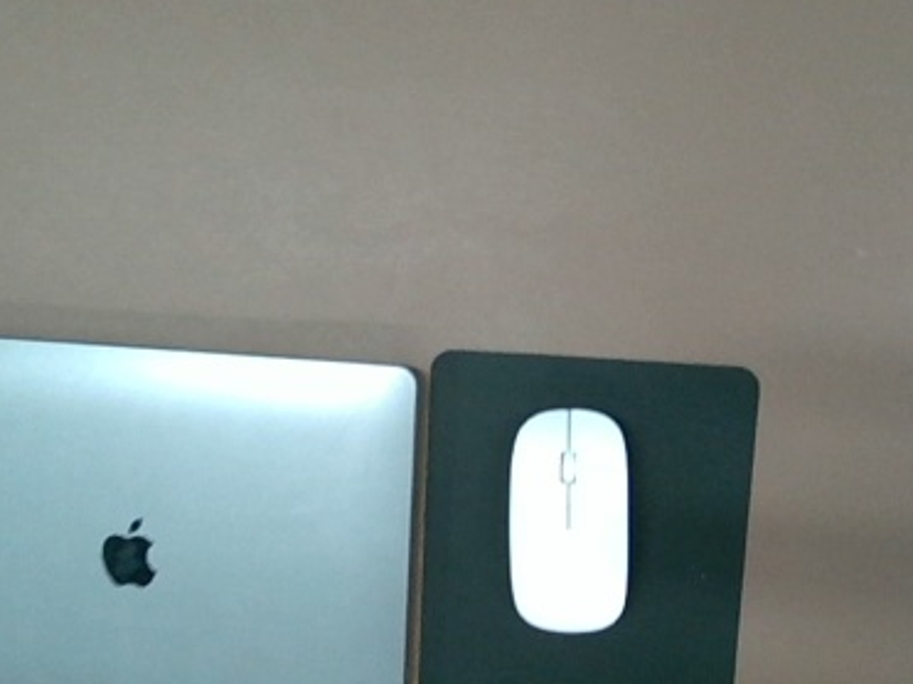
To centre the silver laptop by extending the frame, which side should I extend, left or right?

Left.

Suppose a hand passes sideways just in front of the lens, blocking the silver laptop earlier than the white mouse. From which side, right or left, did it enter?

Left.

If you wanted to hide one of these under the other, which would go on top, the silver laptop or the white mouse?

The silver laptop.

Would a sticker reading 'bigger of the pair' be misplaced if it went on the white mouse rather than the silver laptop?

Yes.

